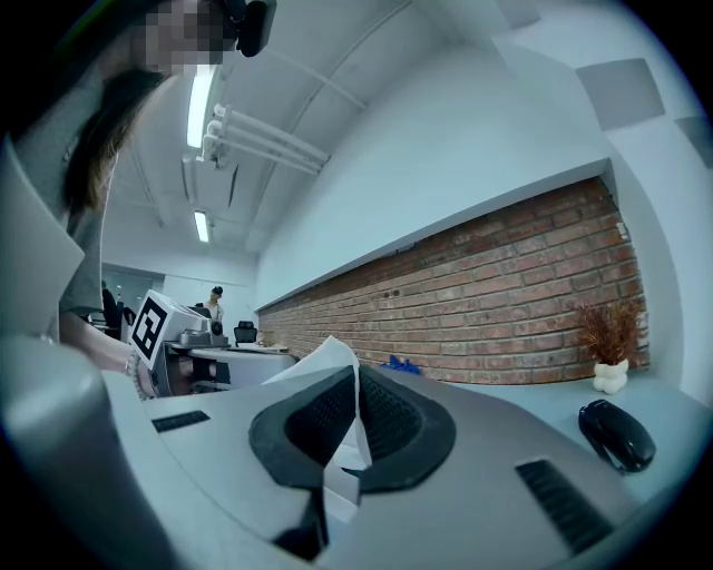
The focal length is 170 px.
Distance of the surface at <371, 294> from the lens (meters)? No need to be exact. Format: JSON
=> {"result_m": 1.06}
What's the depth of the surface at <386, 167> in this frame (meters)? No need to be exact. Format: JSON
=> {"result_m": 0.92}
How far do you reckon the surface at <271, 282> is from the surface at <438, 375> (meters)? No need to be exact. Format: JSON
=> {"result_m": 2.76}
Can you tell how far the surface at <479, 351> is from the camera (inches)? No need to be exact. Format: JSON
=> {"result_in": 22}
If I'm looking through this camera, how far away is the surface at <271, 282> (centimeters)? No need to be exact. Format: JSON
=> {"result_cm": 266}
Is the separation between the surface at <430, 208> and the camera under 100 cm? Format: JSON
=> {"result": true}
